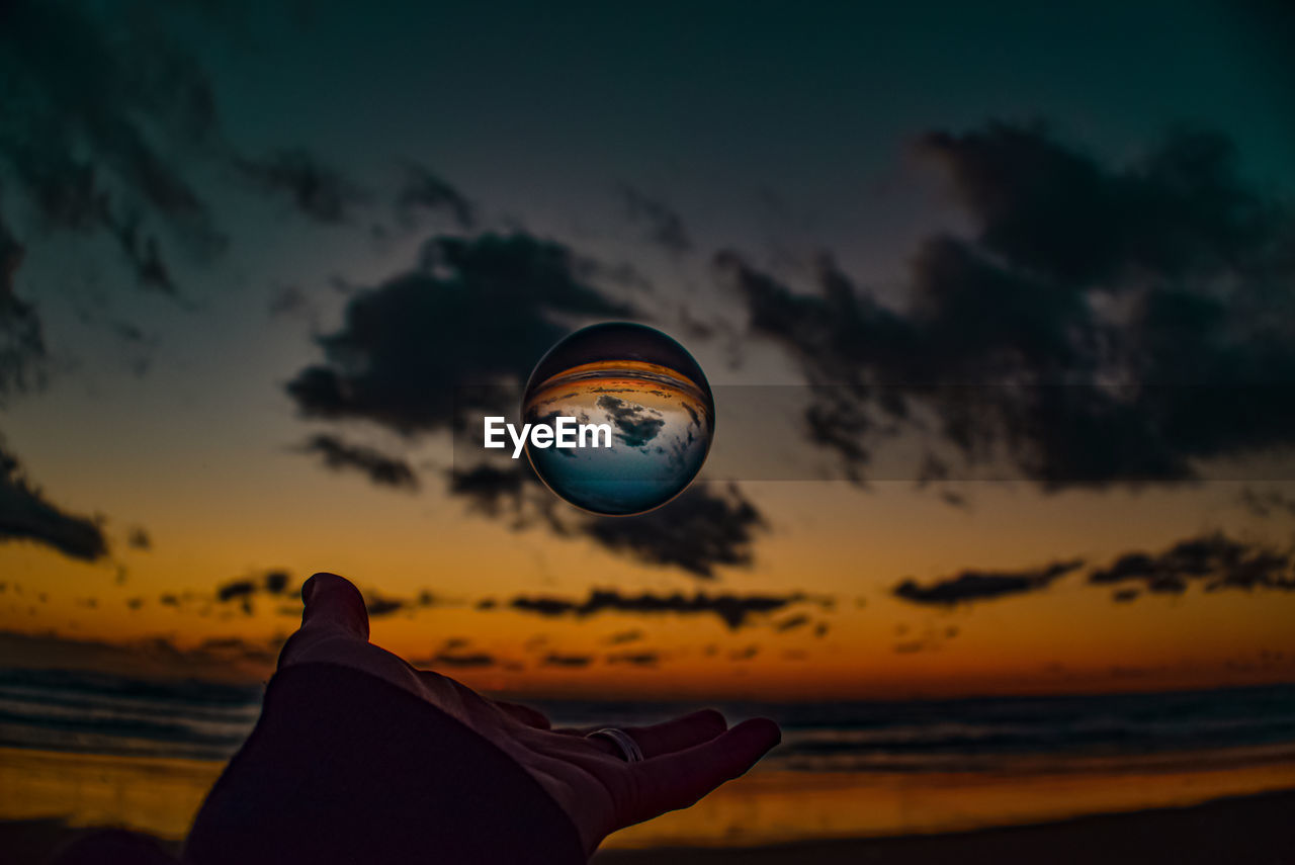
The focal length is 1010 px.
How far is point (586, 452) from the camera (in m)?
0.42
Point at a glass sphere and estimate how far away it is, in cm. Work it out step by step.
Position in the image: (625, 413)
Opposite edges: (605, 325), (636, 512)
Apparent size = √((636 − 605)² + (512 − 325)²) = 190 px
Real size ≈ 7.8 cm
Distance from the camera = focal length × real size ÷ apparent size = 1010 × 7.8 ÷ 190 = 41.5 cm
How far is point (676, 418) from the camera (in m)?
0.41
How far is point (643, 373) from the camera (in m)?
0.41
